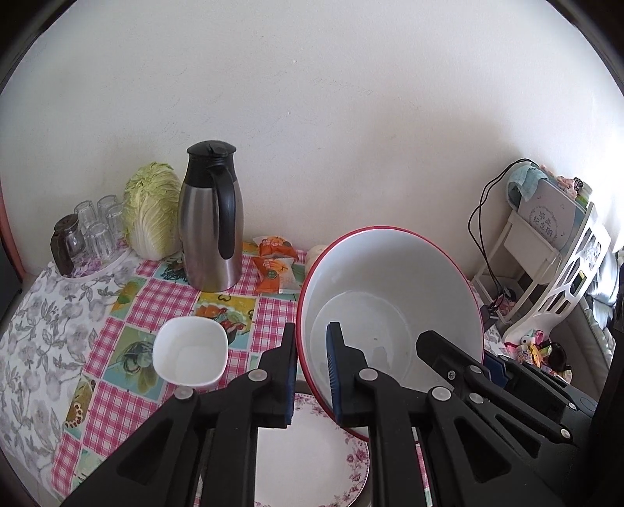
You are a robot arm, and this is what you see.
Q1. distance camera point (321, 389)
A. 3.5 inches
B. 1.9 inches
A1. A.

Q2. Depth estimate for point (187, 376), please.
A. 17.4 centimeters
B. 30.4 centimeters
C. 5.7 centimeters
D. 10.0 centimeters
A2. B.

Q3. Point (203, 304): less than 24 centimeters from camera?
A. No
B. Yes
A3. A.

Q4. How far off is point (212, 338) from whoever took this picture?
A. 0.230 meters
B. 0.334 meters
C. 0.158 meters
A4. B.

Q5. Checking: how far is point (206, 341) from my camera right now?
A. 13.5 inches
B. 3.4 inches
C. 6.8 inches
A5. A.

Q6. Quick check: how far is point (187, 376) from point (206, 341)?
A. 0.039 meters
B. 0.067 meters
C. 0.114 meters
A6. B.

